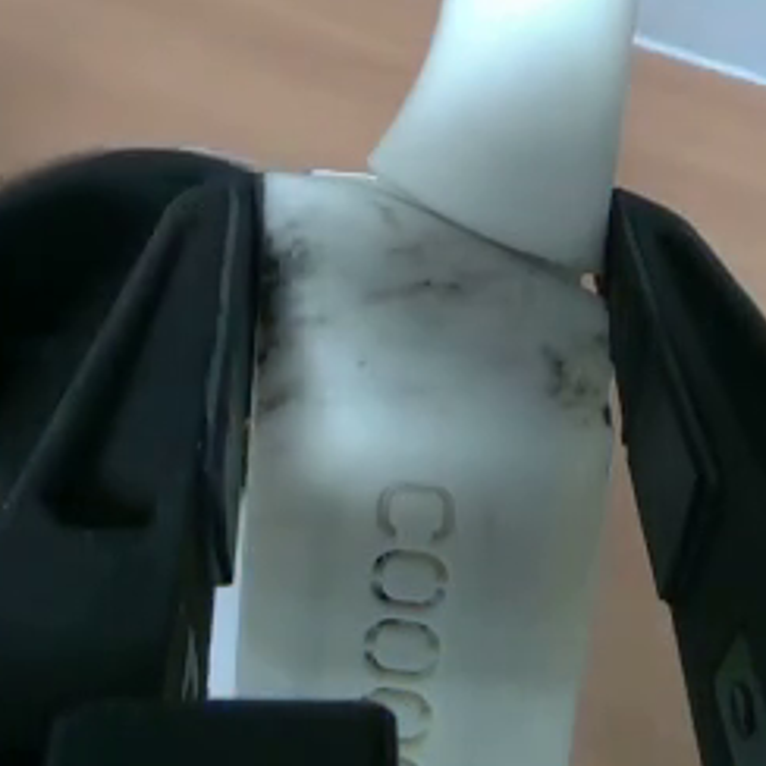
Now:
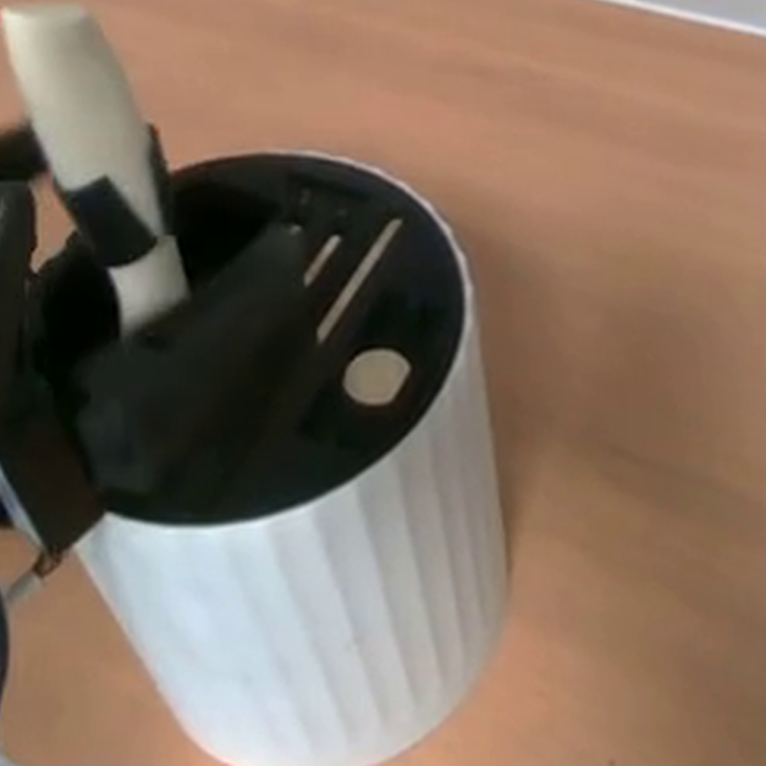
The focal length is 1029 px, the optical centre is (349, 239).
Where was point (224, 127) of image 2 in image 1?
[133, 112]
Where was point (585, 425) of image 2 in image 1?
hidden
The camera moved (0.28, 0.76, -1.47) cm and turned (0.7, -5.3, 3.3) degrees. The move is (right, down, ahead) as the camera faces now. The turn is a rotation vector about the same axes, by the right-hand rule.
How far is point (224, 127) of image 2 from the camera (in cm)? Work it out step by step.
In image 1: (133, 112)
Lens distortion: small
Corrected for the turn = (133, 112) rotated by (-0.7, 5.3, -3.3) degrees = (224, 136)
Shift in y = 136 − 127 = 9 px, too small to triangulate
Depth ≈ 71.7 cm
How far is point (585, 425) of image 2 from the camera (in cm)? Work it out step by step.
In image 1: hidden, so can't triangulate
Depth ≈ 51.6 cm
